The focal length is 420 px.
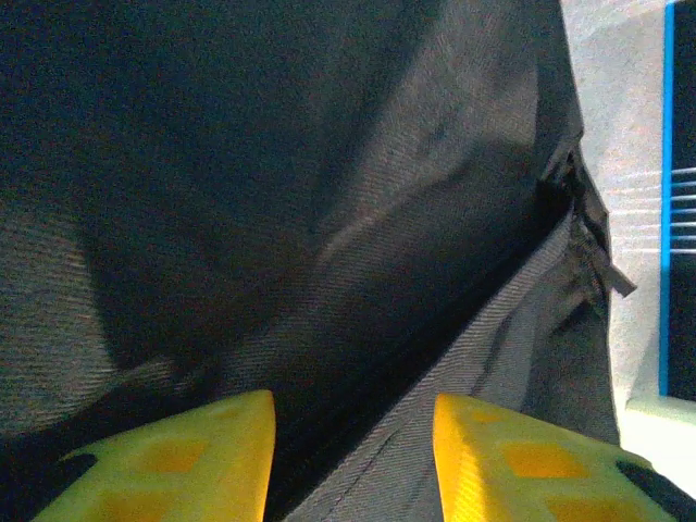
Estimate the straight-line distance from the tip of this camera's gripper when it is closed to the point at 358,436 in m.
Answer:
0.012

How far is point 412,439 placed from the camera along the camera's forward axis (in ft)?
0.506

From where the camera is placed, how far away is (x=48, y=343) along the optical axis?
6.1 cm

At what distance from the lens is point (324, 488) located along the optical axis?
9.6 cm

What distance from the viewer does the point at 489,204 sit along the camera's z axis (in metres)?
0.137

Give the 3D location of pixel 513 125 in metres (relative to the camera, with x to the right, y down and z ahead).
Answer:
(0.055, -0.045, 0.140)

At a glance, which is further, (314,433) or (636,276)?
(636,276)

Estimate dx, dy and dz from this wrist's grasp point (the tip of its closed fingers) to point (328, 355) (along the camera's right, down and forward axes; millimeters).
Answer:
(-6, -11, 12)

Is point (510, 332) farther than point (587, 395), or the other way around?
point (587, 395)

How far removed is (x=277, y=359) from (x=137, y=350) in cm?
3.4

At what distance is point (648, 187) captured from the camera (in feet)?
1.662

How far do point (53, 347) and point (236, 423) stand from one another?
0.031 m

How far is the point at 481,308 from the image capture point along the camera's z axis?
0.123 m

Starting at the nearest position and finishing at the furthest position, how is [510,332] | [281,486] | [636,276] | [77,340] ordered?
[77,340]
[281,486]
[510,332]
[636,276]

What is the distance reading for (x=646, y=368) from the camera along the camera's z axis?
51.4cm

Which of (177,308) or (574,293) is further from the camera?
(574,293)

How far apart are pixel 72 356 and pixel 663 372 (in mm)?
718

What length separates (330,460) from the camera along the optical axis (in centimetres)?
9.8

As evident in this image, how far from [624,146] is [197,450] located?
1.719 ft

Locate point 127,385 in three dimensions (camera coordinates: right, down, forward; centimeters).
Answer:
(-3.7, 2.1, 7.1)

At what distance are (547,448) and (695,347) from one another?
2.205ft

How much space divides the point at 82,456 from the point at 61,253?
31 mm

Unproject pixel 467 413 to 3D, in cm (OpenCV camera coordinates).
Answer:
(2.2, 2.9, 7.9)

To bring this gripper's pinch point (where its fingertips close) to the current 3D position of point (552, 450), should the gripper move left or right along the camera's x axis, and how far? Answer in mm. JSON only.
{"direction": "right", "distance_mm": 33}

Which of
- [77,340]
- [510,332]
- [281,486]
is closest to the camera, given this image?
[77,340]

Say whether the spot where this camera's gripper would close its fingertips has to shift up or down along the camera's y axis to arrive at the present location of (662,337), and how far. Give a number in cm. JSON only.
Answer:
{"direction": "down", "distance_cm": 7.1}

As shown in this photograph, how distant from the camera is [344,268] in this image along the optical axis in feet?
0.342
